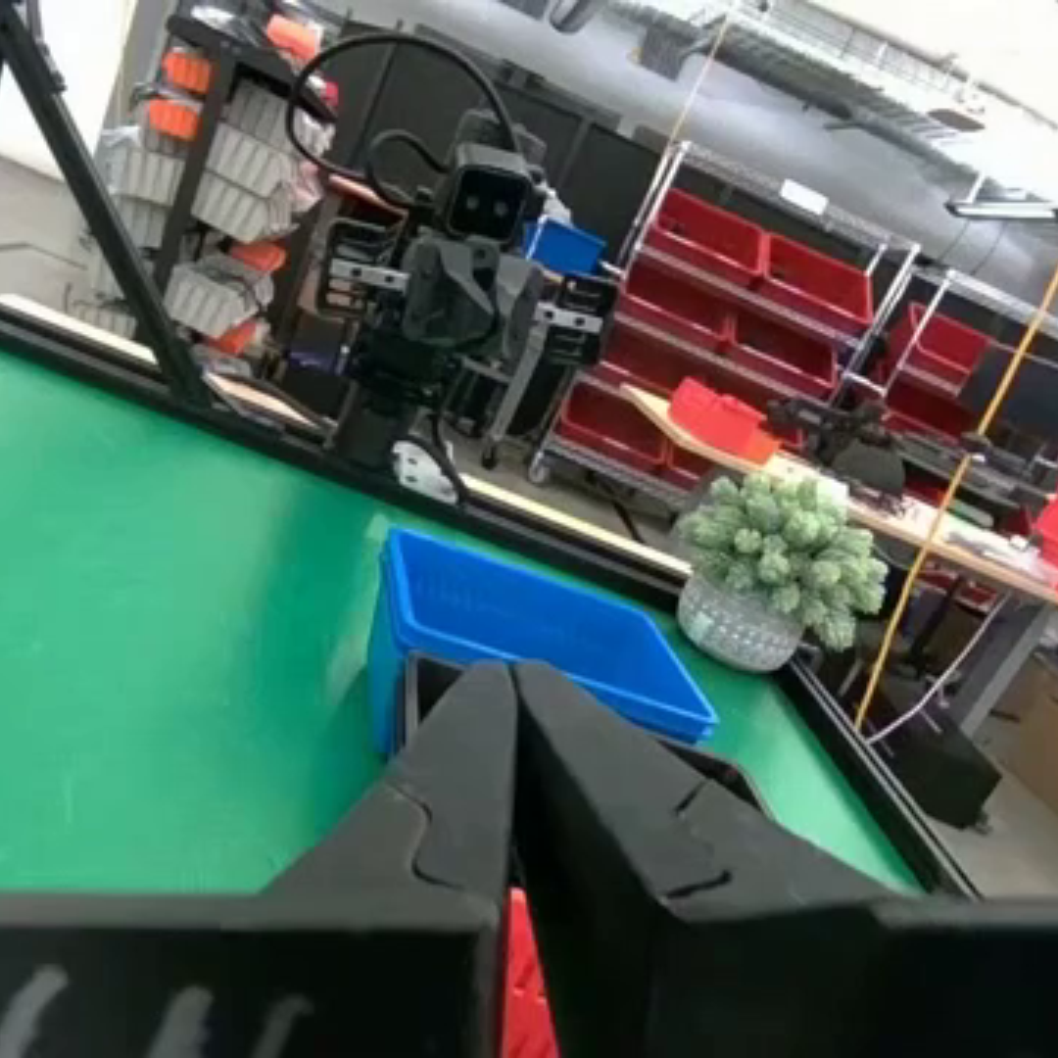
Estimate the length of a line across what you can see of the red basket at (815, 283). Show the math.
Physical size ≈ 50.9 cm
Edge pixels: (768, 266), (872, 308)
Apparent size = √((872 − 768)² + (308 − 266)²) = 112 px
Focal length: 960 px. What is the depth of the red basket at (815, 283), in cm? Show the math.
Distance from the camera = focal length × physical size ÷ apparent size = 960 × 50.9 ÷ 112 = 436.3 cm
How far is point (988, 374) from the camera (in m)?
4.10
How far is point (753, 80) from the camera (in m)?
4.38
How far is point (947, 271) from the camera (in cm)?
444.3
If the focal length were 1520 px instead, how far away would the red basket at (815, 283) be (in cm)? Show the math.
Distance from the camera = focal length × physical size ÷ apparent size = 1520 × 50.9 ÷ 112 = 690.8 cm
